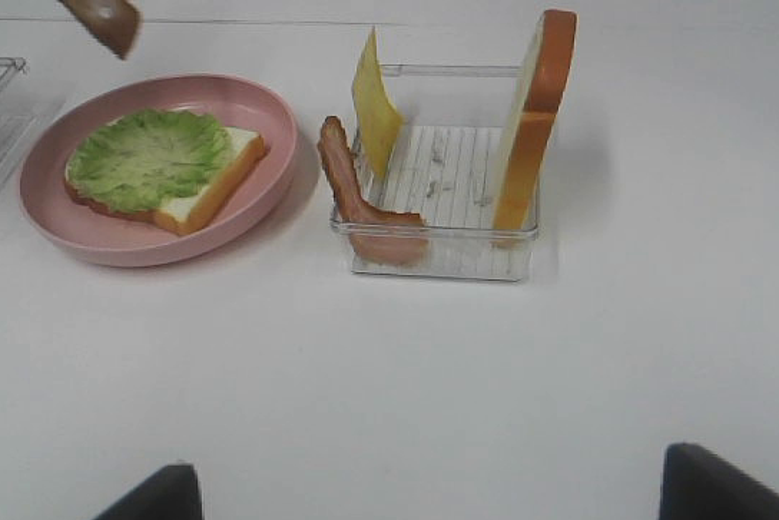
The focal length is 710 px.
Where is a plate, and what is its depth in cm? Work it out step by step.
Position in the image: (99, 239)
Edge pixels: (27, 215), (295, 126)
Size in pixels = √((295 - 27)² + (215 - 126)²) = 282 px
Actual size ≈ 20.1 cm
Depth = focal length × actual size / size in pixels = 710 × 20.1 / 282 = 50.6 cm
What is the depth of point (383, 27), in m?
0.700
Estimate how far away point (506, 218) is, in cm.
47.2
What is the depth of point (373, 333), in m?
0.456
